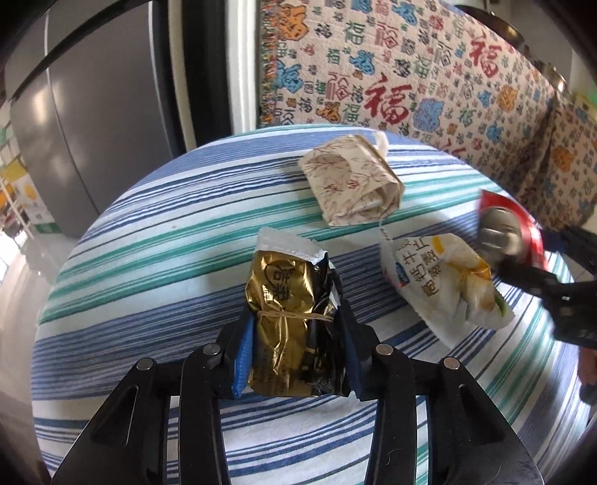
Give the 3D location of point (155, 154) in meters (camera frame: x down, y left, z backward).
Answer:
(-0.217, 0.326, -0.429)

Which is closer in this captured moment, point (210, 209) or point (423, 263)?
point (423, 263)

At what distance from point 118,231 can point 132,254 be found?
0.035 meters

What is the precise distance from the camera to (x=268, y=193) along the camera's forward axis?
178mm

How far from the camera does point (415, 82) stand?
1.128 feet

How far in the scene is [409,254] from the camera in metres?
0.115

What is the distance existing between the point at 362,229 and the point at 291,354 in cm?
10.3

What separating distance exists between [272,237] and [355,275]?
5.6cm

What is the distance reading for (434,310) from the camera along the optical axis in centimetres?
9.8

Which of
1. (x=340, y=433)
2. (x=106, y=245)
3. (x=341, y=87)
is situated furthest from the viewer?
(x=341, y=87)

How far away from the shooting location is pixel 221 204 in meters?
0.167

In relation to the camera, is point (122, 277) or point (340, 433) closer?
point (340, 433)

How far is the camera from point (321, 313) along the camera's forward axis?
99 millimetres

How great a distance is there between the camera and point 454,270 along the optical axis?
9.9cm

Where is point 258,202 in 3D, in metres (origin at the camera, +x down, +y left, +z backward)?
(-0.034, 0.028, -0.171)

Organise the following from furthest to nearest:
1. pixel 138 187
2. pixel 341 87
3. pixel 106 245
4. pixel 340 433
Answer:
1. pixel 341 87
2. pixel 138 187
3. pixel 106 245
4. pixel 340 433

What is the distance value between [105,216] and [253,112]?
0.360 meters

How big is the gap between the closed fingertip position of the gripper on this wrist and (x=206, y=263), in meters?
0.060

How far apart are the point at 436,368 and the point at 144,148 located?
600 millimetres

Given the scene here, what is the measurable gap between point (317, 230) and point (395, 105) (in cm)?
43.3

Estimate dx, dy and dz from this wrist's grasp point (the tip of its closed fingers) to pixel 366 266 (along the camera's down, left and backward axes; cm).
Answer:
(-2.3, -4.4, -0.9)

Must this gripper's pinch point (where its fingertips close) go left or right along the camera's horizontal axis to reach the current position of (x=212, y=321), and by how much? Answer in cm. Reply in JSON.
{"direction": "left", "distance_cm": 4.3}

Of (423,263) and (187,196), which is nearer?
(423,263)

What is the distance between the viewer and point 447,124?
41.3cm

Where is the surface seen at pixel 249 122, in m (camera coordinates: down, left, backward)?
(-0.253, 0.094, -0.407)

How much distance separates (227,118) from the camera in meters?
0.378

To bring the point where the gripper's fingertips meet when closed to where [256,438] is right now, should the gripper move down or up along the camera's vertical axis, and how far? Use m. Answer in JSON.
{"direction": "down", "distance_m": 0.049}
